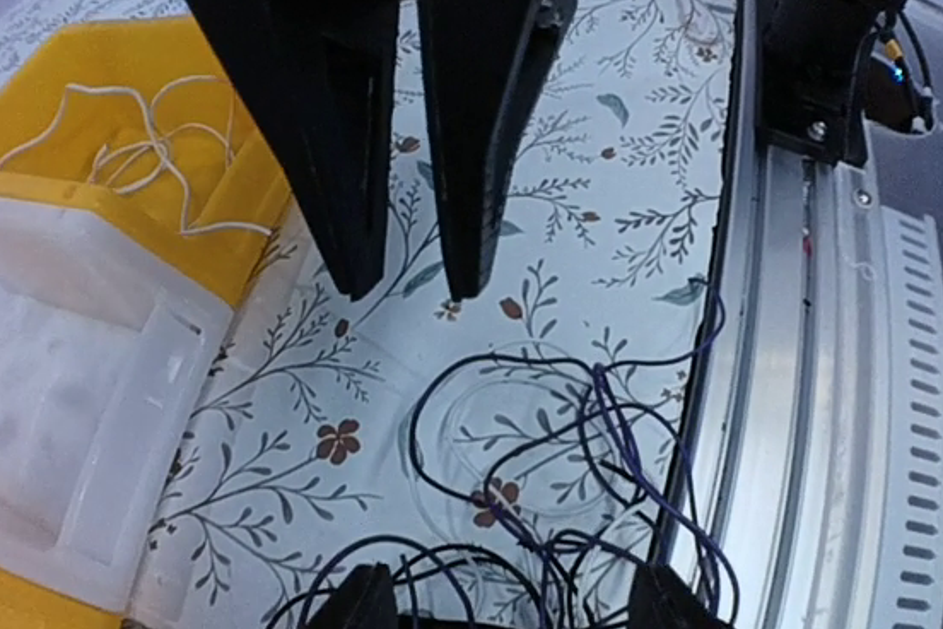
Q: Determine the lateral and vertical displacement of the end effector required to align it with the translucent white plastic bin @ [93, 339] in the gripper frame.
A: Move the gripper 0.194 meters left and 0.026 meters down.
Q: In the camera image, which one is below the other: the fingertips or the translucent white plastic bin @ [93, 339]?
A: The fingertips appear below the translucent white plastic bin @ [93, 339] in the camera image.
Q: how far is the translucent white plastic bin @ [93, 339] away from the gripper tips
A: I'd put it at 0.234 meters.
